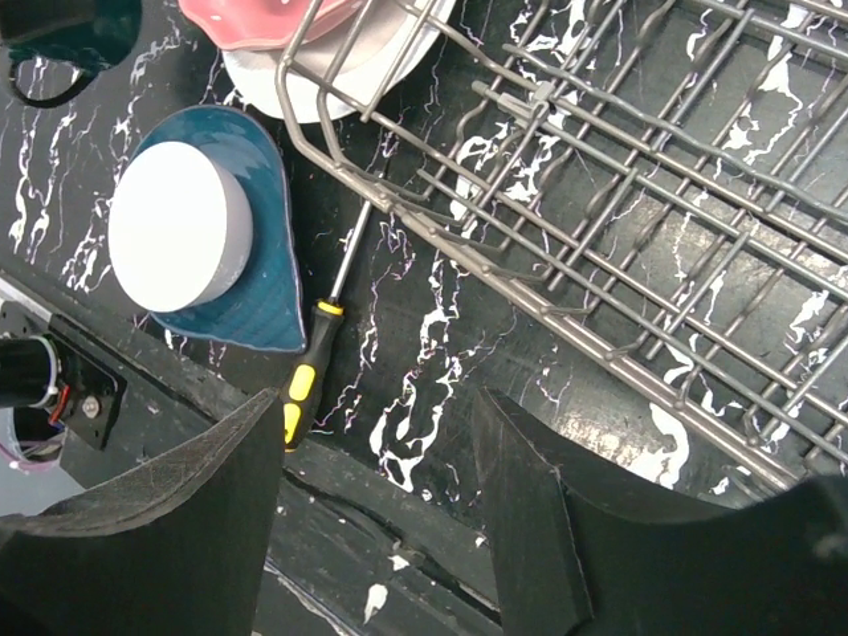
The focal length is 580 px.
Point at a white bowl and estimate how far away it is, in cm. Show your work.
Location: (180, 215)
Endpoints: (180, 142), (180, 309)
Span in pixels = 309 - 142 = 167 px
True span ≈ 10.8 cm
Distance from the camera = focal length · true span / span in pixels = 580 · 10.8 / 167 = 37.5 cm
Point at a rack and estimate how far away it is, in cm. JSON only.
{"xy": [700, 217], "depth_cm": 27.7}
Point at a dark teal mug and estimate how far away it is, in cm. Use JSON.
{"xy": [90, 45], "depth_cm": 36.2}
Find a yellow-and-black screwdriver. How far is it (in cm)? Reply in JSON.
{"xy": [301, 391], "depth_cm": 36.5}
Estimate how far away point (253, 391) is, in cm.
41.9
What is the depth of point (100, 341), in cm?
51.3
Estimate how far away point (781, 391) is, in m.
0.26
